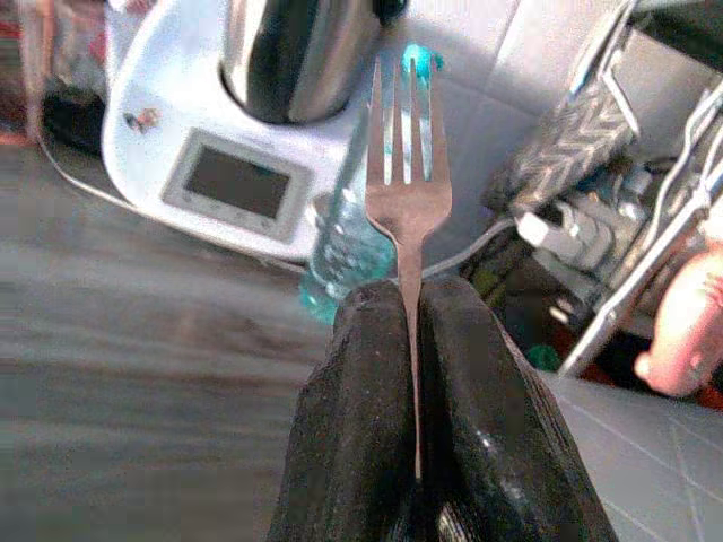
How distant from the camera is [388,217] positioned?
4.74 inches

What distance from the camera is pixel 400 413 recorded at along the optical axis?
0.201ft

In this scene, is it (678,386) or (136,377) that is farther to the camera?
(678,386)

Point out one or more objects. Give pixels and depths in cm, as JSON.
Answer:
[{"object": "metal fork", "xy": [408, 207], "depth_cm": 12.2}]

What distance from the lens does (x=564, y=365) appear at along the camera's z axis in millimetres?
494

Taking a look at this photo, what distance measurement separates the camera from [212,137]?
0.436 m

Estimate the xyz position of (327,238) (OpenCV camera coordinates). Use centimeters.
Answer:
(-2.8, -2.1, 37.7)

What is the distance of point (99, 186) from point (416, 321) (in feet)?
1.548

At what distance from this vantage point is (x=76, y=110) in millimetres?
531

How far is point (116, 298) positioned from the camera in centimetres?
31.1

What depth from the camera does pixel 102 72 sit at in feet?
1.752

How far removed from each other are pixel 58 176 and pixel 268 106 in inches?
8.63

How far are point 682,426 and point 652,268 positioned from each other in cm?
16.1

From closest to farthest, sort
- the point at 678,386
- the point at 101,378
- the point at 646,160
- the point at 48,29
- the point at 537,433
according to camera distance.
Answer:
the point at 537,433
the point at 101,378
the point at 678,386
the point at 48,29
the point at 646,160

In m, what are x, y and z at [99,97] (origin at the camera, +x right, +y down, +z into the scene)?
(-0.310, -0.198, 0.541)

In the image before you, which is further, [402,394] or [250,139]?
[250,139]

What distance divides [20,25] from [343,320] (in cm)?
56.6

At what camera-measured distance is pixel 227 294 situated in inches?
14.49
